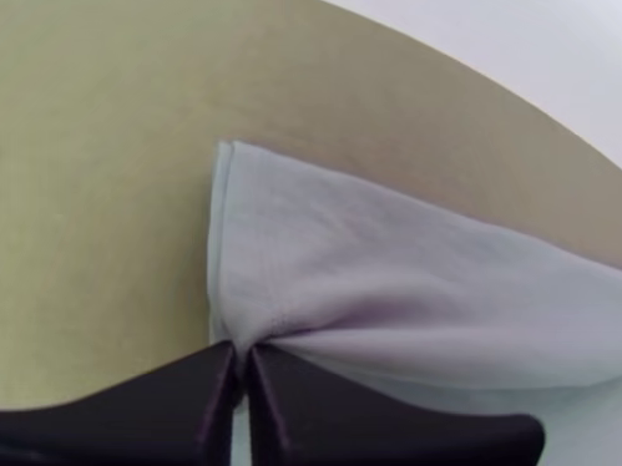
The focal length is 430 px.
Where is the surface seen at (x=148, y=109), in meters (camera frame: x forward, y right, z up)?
(0.190, -0.076, 0.060)

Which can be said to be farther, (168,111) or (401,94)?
(401,94)

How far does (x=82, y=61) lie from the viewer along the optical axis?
18.4 centimetres

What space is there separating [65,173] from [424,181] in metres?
0.194

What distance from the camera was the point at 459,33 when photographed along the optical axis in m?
0.339

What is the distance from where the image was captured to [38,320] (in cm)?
13.3

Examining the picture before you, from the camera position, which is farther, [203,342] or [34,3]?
[34,3]

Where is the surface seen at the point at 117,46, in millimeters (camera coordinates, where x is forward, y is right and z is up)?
(197, -99, 101)

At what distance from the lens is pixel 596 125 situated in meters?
0.431

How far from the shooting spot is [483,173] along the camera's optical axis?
0.284 metres

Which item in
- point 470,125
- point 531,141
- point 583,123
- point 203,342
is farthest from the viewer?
point 583,123

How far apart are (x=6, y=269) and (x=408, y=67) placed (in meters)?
0.285

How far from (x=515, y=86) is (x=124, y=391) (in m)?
0.441

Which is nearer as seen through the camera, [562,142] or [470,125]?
[470,125]

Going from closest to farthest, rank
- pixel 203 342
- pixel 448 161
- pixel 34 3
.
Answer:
pixel 203 342 → pixel 34 3 → pixel 448 161

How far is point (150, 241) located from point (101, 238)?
0.020m

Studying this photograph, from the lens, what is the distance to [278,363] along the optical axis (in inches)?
3.26

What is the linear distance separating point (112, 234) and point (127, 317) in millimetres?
34

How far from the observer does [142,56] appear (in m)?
0.201

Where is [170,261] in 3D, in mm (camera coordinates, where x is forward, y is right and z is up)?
(166, -56, -11)

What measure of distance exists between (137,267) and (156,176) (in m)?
0.043

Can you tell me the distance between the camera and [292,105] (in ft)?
0.754

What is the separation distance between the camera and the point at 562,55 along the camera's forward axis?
13.83 inches
